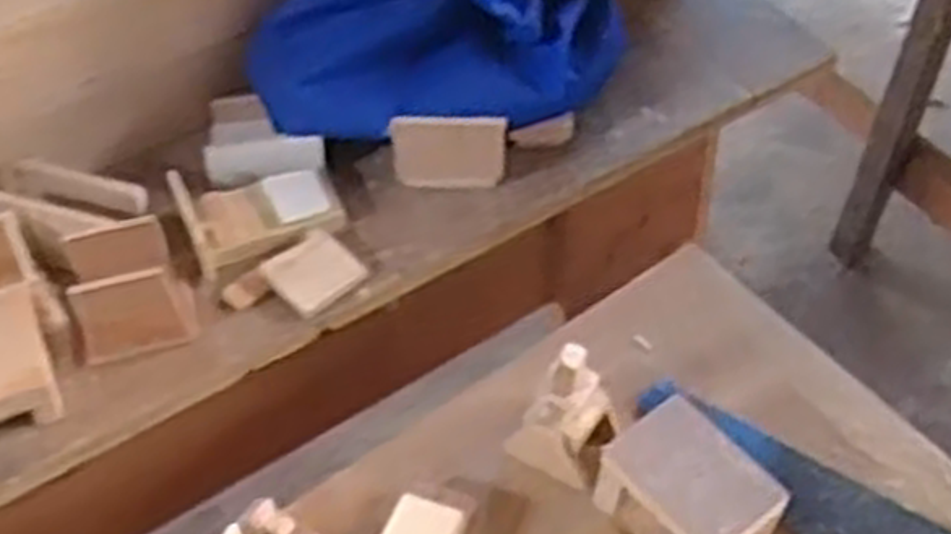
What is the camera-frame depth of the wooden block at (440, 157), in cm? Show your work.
Edge pixels: (391, 151), (506, 151)
Real size across the view: about 8.1 cm
Size in the image = 506 - 391 = 115 px
Focal length: about 1260 px
Depth = focal length * real size / size in the image = 1260 * 8.1 / 115 = 88.7 cm
